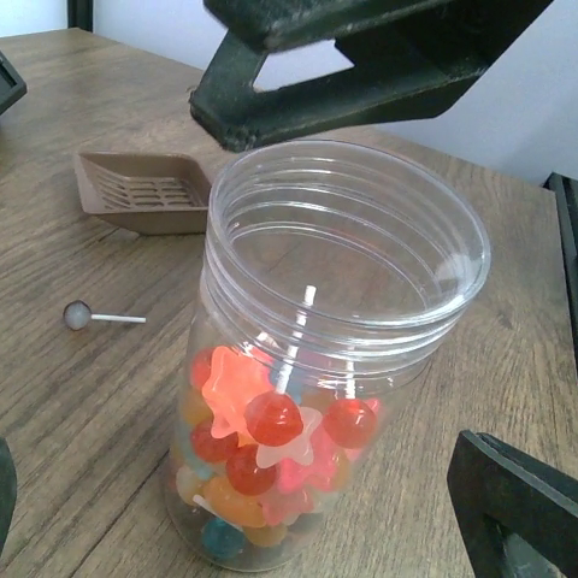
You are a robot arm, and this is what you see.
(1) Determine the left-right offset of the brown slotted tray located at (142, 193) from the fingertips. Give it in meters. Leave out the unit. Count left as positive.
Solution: 0.067
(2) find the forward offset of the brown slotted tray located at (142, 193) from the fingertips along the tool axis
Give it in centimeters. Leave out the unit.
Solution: 29.0
